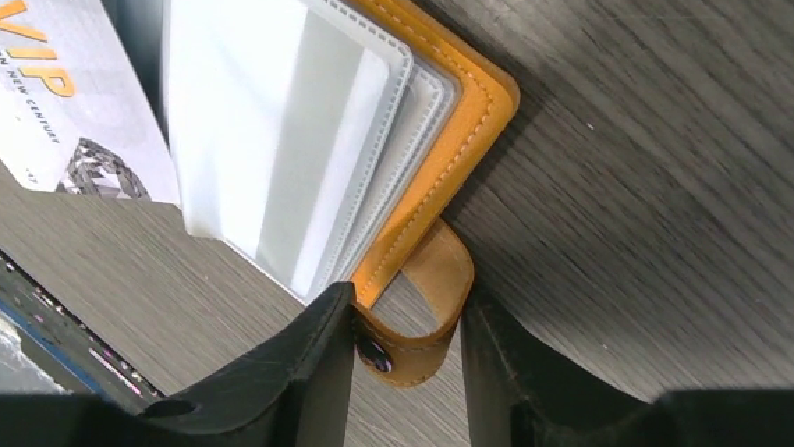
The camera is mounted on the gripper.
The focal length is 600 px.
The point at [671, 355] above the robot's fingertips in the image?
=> No.
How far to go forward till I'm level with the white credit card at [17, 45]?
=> ~0.040 m.
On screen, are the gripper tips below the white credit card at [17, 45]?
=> Yes.
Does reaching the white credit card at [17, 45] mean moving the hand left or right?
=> Left.
